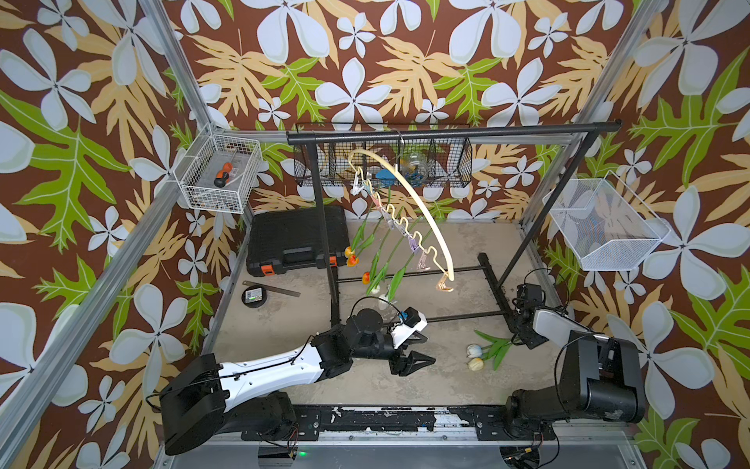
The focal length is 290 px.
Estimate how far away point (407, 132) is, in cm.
50.8
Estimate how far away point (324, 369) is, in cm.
55.0
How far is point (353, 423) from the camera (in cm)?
76.5
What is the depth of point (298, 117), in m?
0.916
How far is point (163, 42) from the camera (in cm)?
73.2
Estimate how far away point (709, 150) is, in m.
0.571
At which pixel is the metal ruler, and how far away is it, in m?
(278, 290), 1.018 m
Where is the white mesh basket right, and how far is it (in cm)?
(606, 228), 83.0 cm
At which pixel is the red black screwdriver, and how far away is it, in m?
(221, 179), 0.810 m
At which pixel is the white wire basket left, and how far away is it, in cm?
(218, 174), 81.8 cm
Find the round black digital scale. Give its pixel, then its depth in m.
(253, 297), 0.977 m
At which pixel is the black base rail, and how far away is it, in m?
(347, 422), 0.768 m
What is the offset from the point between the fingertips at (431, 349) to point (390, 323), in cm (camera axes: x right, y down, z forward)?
-10.1, -8.2, -6.7
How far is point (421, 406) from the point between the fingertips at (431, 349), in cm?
22.0
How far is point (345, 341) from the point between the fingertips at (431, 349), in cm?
22.2
